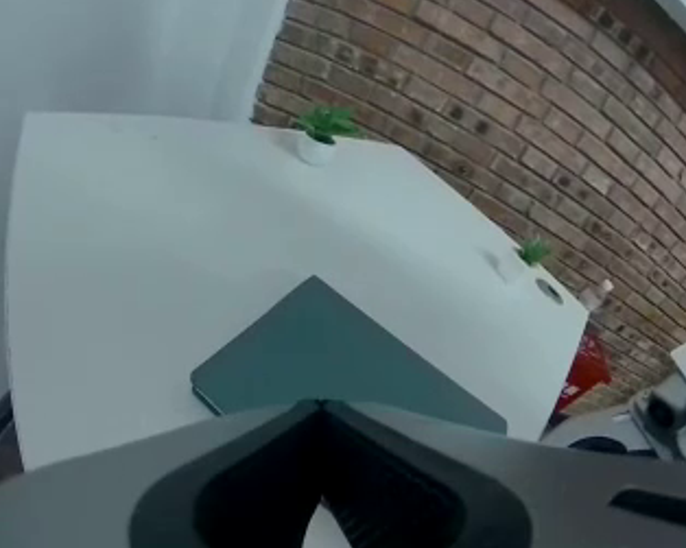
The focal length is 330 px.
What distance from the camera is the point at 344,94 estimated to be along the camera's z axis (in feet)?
2.565

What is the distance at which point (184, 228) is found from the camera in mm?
288

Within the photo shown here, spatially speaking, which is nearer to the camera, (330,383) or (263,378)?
(263,378)

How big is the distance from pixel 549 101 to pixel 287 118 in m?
0.706

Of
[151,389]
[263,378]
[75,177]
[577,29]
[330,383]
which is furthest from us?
[577,29]

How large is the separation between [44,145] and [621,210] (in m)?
1.309

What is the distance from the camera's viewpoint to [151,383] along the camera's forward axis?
0.617ft

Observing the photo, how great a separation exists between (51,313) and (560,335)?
2.019 feet

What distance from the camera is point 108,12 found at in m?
0.371

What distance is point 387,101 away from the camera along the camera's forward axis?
77.7 cm

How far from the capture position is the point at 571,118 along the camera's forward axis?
0.716 m

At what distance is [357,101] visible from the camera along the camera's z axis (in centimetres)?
78.7

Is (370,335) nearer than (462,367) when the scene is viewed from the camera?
Yes

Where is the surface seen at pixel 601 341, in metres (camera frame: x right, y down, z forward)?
(1.025, 0.290, 1.130)

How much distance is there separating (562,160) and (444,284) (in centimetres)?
68.0

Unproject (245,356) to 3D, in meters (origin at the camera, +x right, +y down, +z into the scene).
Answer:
(-0.068, 0.060, 0.226)

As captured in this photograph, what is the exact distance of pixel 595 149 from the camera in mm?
747

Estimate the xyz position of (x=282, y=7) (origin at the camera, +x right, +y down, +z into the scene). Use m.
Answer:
(-0.147, -0.666, 0.660)

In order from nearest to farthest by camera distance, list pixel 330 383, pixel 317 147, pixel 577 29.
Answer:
pixel 330 383, pixel 317 147, pixel 577 29

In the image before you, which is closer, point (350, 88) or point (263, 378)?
point (263, 378)

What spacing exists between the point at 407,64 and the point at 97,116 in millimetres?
693

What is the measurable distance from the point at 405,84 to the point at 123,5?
650mm

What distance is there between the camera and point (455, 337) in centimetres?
35.1
